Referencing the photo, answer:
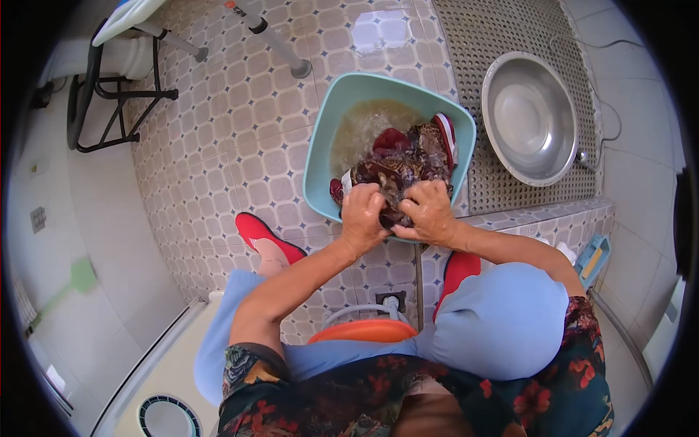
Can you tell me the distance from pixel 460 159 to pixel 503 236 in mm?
187

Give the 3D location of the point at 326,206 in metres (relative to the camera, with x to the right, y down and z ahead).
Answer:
(-0.051, -0.040, 0.504)

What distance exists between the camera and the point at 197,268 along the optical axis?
755mm

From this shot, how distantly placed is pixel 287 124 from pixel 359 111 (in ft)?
0.638

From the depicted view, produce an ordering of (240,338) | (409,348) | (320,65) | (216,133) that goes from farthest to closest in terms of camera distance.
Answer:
(216,133) → (320,65) → (409,348) → (240,338)

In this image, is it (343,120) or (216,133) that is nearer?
(343,120)

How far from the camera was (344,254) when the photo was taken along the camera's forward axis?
40.6 centimetres

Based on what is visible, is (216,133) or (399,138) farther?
(216,133)

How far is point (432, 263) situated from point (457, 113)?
341 mm

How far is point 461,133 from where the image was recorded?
1.297 ft

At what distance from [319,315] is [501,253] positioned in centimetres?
62.5

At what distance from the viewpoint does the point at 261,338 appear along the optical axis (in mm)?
258

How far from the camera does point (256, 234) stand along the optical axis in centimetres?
61.2

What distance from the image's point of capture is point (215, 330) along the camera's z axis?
0.300 metres

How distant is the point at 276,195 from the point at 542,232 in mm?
739

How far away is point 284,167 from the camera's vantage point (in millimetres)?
573

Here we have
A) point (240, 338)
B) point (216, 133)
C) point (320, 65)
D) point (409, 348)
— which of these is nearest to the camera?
point (240, 338)

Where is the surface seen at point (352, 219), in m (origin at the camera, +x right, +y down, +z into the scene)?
(0.005, -0.007, 0.410)

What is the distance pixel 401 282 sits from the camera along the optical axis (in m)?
0.657

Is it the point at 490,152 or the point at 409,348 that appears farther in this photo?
the point at 490,152

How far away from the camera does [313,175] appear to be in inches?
18.67

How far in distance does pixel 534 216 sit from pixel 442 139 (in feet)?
1.141

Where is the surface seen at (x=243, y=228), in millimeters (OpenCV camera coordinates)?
(-316, 15, 617)
